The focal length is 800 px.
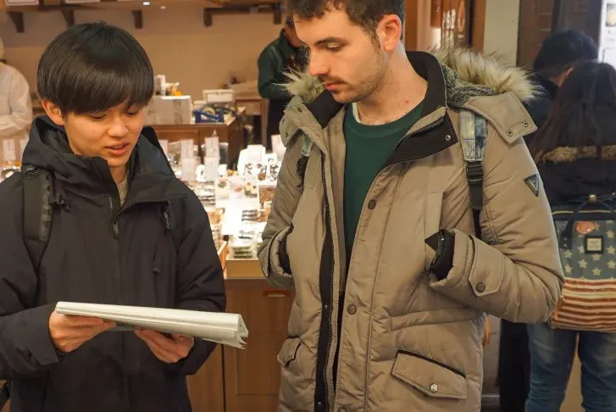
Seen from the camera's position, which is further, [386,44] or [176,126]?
[176,126]

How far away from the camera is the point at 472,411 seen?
70.6 inches

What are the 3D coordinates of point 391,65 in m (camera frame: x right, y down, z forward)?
(0.17, -0.28, 1.68)

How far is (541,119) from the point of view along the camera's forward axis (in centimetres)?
335

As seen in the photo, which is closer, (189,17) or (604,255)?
(604,255)

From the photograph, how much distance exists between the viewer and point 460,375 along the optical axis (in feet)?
5.62

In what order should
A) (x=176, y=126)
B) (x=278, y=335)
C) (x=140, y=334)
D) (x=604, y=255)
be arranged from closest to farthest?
1. (x=140, y=334)
2. (x=604, y=255)
3. (x=278, y=335)
4. (x=176, y=126)

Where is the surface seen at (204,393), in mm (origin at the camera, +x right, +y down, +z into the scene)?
(-504, 915, 3823)

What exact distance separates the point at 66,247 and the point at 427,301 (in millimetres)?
743

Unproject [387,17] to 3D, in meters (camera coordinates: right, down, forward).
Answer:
(0.15, -0.36, 1.60)

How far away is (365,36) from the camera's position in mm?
1584

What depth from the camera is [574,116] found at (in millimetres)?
2955

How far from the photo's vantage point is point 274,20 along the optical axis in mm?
9539

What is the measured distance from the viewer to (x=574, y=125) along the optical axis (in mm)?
2954

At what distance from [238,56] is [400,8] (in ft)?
26.9

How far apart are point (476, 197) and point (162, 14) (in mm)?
8445

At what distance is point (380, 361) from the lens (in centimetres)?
167

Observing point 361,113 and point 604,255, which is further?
point 604,255

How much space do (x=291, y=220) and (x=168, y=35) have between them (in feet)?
26.8

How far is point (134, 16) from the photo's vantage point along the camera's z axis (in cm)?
957

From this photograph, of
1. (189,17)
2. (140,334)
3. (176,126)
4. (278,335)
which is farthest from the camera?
(189,17)

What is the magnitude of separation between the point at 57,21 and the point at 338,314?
8.68 meters

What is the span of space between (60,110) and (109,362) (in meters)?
0.51
